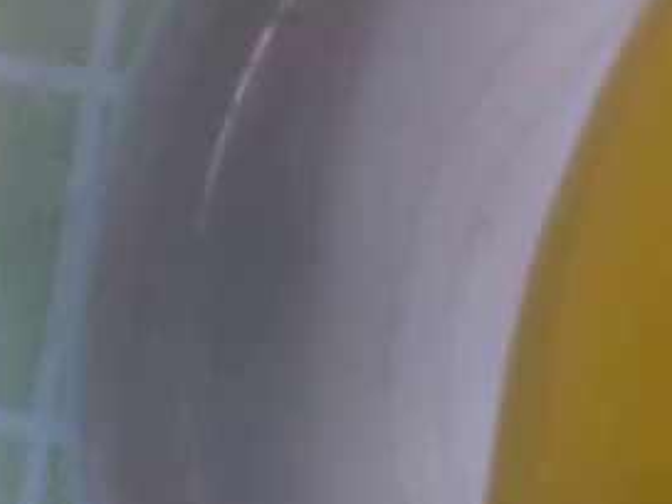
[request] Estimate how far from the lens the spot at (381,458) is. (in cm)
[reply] 16.5 cm
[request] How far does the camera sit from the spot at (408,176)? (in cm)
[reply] 16.1 cm
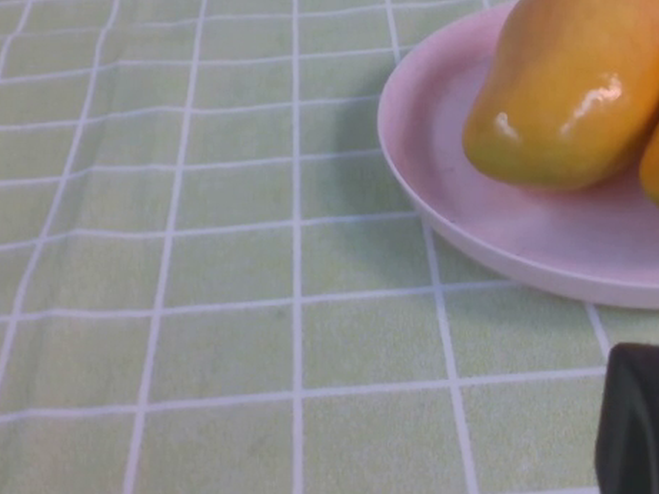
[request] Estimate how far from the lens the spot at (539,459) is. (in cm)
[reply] 23.8 cm
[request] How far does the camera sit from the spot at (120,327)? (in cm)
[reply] 28.9 cm
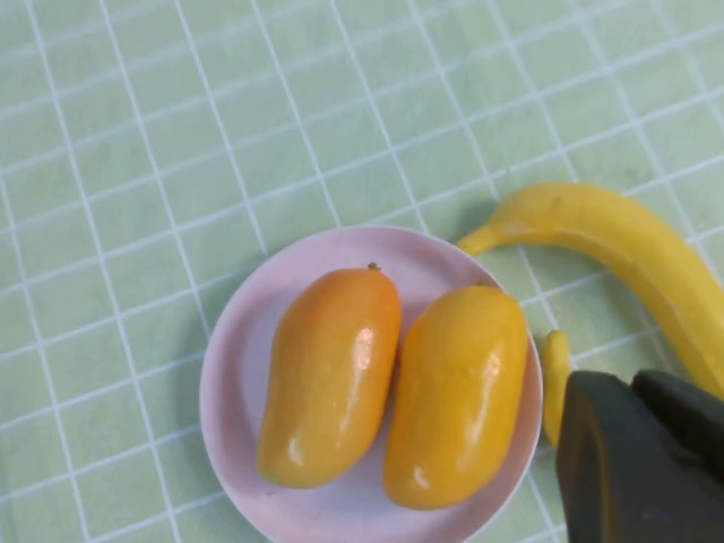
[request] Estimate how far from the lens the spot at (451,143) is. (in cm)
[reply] 42.2 cm
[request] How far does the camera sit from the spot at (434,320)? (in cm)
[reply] 34.5 cm
